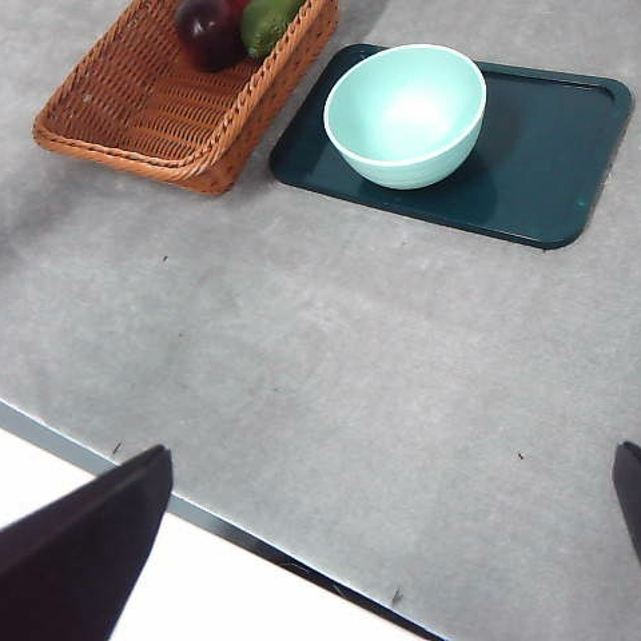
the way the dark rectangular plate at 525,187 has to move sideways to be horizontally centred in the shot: left.
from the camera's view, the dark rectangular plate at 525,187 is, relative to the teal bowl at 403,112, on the right.
